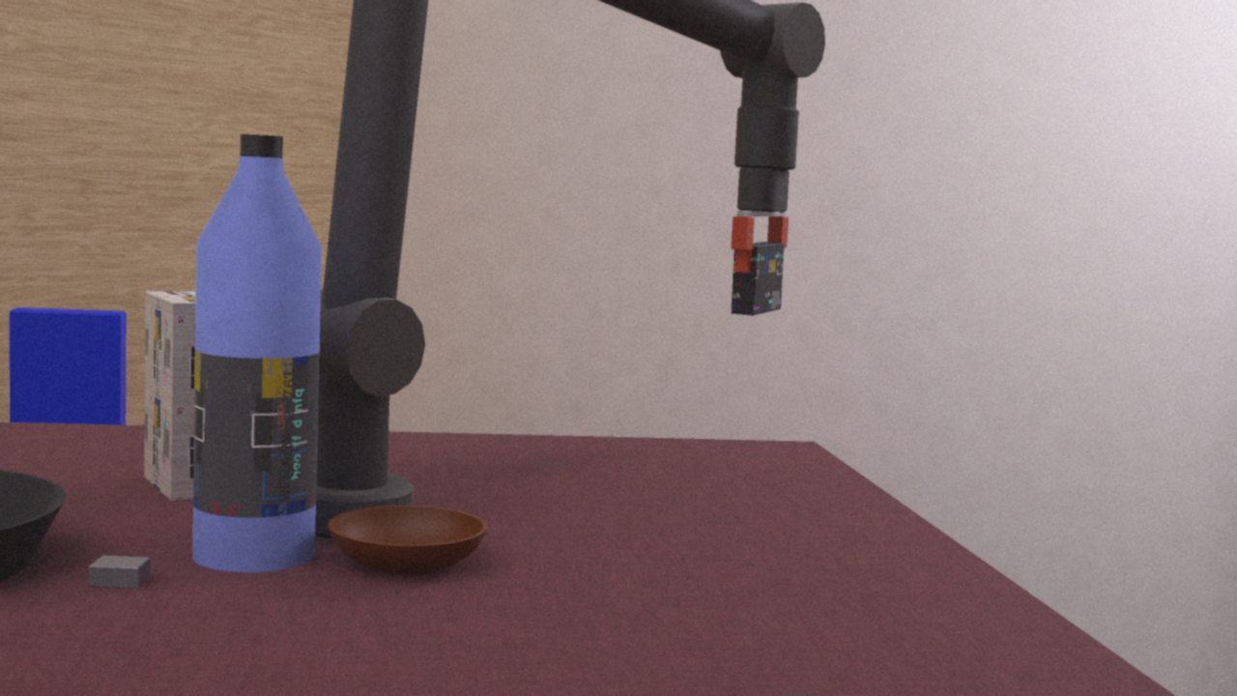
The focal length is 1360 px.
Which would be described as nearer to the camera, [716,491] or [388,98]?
[388,98]

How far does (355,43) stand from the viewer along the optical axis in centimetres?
106.6

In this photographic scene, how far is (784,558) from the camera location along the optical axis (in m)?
1.082

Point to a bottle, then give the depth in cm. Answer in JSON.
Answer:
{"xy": [256, 372], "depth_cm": 95.6}

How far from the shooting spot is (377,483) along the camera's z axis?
43.22 inches

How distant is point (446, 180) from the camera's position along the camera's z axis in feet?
13.866

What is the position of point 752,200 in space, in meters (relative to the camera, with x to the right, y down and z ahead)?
(0.143, -0.157, 1.447)

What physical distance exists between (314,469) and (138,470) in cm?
34.8

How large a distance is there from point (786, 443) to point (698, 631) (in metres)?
0.696

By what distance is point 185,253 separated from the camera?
13.022 feet

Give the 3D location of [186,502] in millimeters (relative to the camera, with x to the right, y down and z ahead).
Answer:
(-369, 132, 1162)

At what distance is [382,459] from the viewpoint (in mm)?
1100

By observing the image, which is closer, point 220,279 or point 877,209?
point 220,279

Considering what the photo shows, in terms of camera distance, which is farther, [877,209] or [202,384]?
[877,209]

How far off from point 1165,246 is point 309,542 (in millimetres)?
2462

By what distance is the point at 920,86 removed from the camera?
3287mm

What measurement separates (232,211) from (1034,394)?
100.44 inches

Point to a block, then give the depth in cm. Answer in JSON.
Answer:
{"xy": [119, 571], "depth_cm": 92.0}

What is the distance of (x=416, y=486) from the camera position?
1.262 metres
